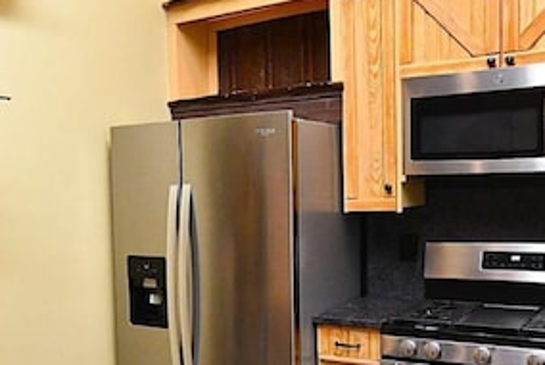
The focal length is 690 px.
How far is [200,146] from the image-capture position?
2.82 m

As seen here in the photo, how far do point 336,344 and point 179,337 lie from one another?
2.13 feet

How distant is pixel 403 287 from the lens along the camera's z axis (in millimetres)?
3216

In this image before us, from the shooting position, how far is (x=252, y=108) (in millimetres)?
3243

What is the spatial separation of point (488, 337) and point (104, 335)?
5.27 ft

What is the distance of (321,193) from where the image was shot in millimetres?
2894

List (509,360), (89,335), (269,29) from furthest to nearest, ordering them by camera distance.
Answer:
(269,29), (89,335), (509,360)

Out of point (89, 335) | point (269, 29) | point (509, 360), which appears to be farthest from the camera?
point (269, 29)

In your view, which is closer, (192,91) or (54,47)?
(54,47)

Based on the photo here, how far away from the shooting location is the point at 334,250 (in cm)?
301

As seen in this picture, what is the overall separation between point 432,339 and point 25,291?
1558mm

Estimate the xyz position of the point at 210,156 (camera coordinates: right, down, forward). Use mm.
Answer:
(-258, -103, 2806)

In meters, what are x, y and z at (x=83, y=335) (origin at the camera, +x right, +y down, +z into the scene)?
(-0.83, 0.67, 2.91)

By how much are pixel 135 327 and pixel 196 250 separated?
1.61 ft

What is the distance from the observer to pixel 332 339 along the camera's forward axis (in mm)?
2793

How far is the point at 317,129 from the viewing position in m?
2.87

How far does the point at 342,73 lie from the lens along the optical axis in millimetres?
2988

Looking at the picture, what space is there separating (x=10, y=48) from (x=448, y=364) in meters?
2.01

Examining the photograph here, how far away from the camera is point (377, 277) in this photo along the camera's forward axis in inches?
129

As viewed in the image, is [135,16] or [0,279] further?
[135,16]

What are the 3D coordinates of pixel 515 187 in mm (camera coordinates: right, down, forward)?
(981, 27, 3012)

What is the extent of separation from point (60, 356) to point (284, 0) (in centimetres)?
182

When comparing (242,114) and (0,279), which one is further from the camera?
(242,114)
